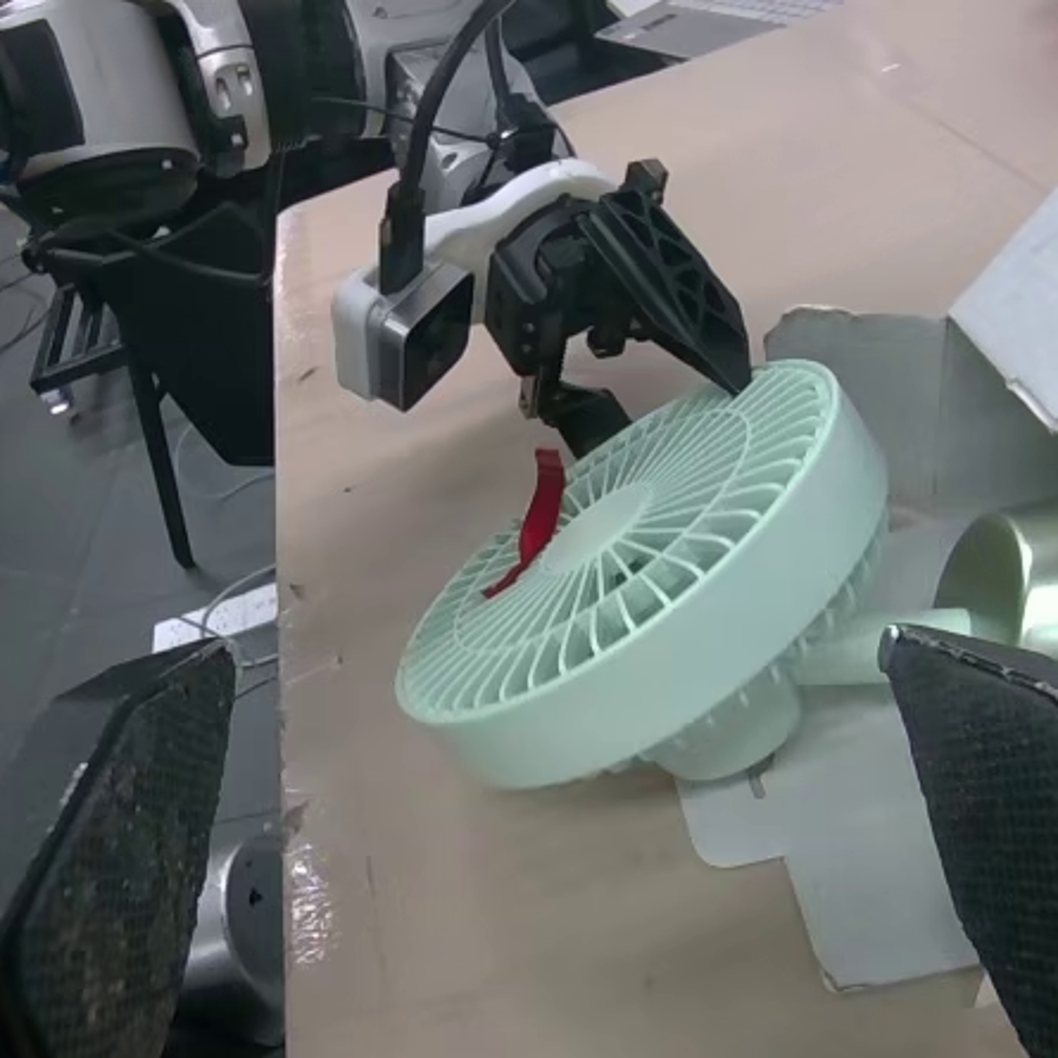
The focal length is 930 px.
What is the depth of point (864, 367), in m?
0.283
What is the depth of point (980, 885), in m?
0.084
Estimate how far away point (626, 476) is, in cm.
27.8
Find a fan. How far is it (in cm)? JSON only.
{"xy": [712, 548], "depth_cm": 20.2}
